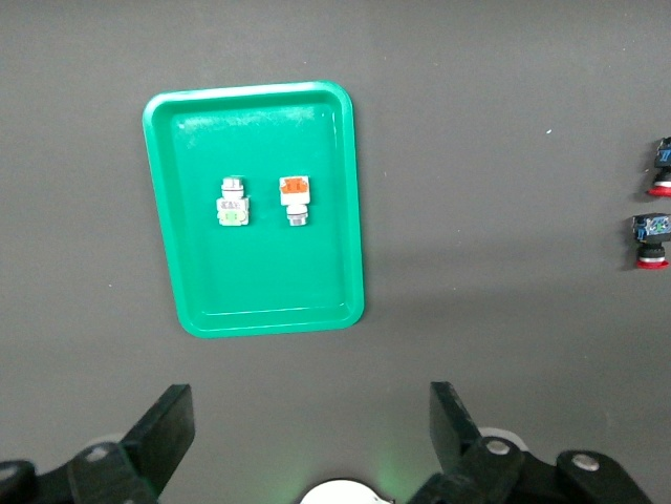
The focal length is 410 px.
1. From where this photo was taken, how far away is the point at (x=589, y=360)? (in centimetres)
About 63.8 centimetres.
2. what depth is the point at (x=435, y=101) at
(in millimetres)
That's 533 millimetres.
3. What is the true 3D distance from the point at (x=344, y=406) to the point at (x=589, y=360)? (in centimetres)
About 39.6 centimetres apart.
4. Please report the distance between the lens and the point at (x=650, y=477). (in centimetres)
69.8 centimetres from the camera.
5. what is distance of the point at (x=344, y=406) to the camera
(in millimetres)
Estimated at 651 millimetres.
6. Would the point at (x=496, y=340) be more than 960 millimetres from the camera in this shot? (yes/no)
no
